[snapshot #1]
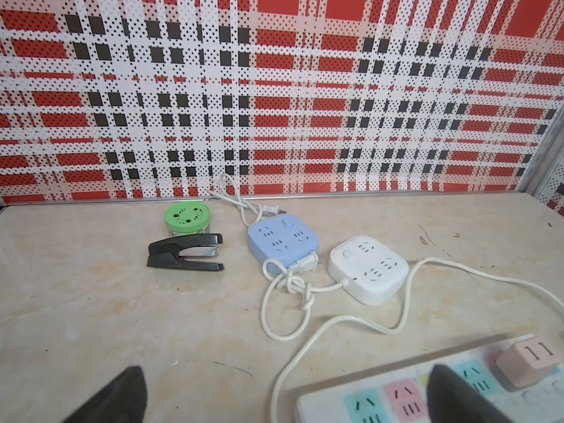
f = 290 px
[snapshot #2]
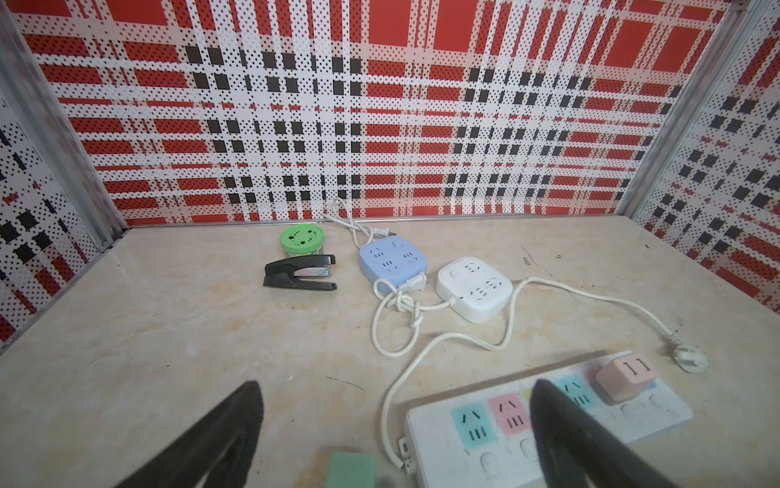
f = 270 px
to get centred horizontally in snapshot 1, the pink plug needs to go left.
